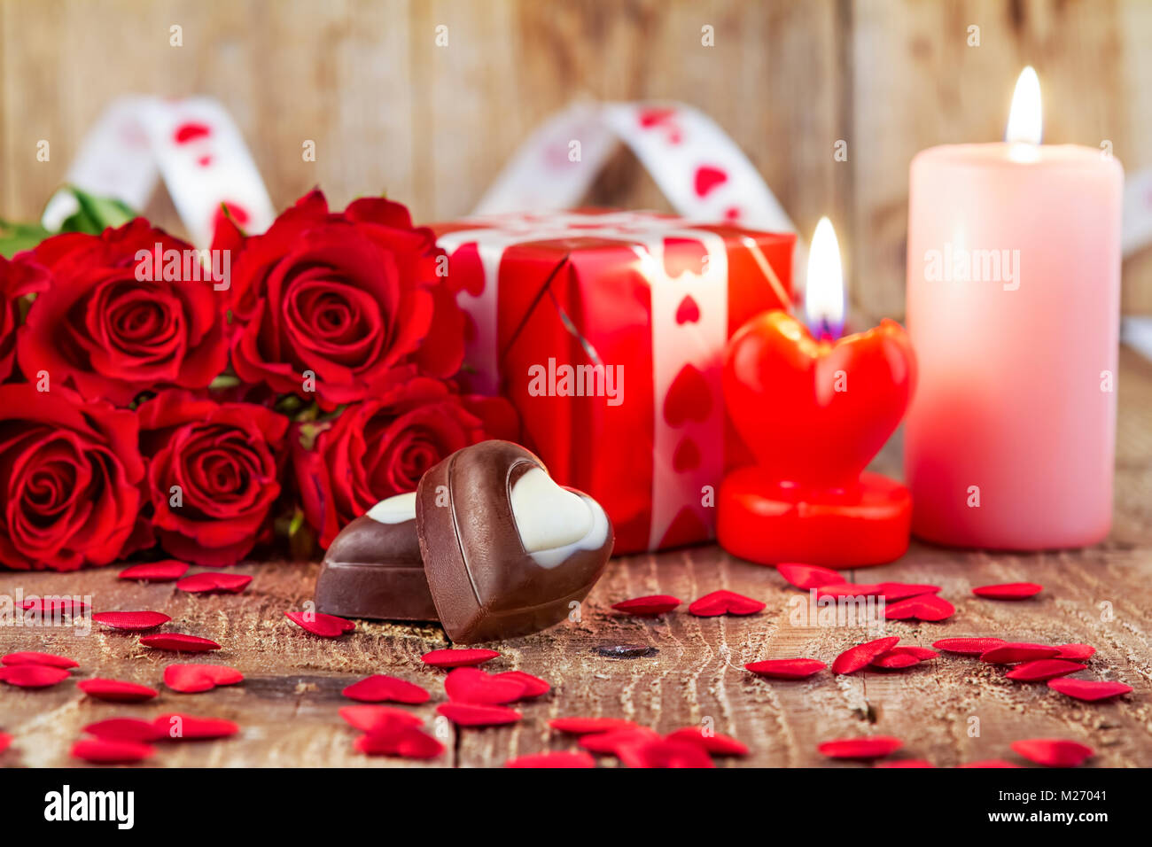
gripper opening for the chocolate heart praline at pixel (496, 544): 4.0 cm.
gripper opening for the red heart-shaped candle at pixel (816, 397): 4.6 cm.
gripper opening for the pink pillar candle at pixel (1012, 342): 5.2 cm.
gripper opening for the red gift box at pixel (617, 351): 9.2 cm.
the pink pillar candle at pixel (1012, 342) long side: 10.3 cm.
